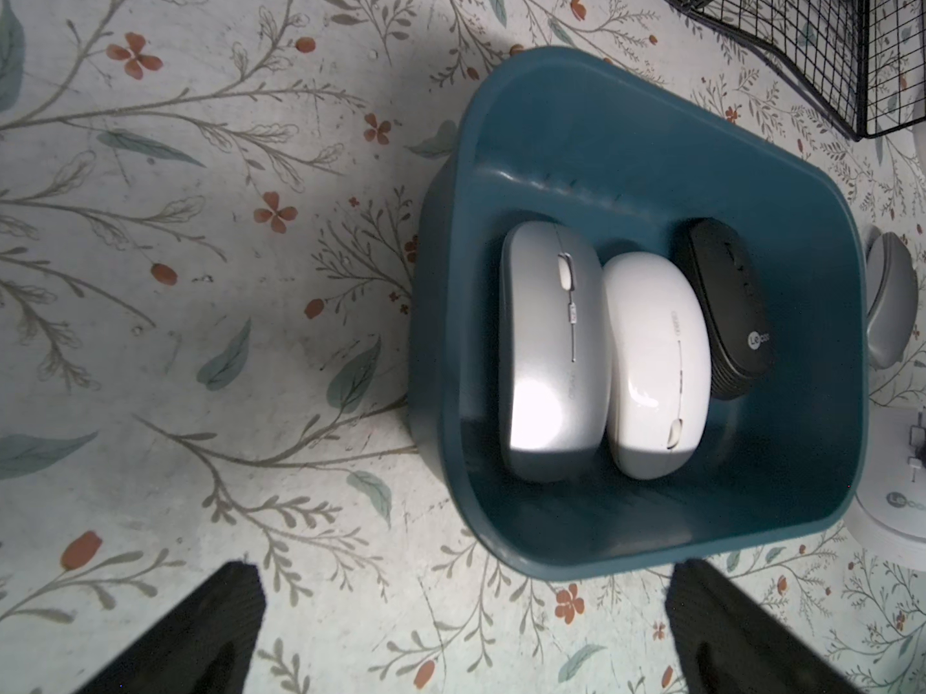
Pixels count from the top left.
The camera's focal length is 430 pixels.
On which side, left or right, of the fingers is the teal storage box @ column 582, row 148?
(1) left (2) right
Answer: 2
How close are the fingertips to the grey mouse @ column 552, row 294, distance-wise?
(1) 6.7 cm (2) 12.0 cm (3) 2.1 cm (4) 3.7 cm
Answer: 2
How far does the white mouse @ column 660, row 342 sit to either side of the jaws?
(1) left: 9.6 cm (2) right: 9.6 cm
Answer: 2
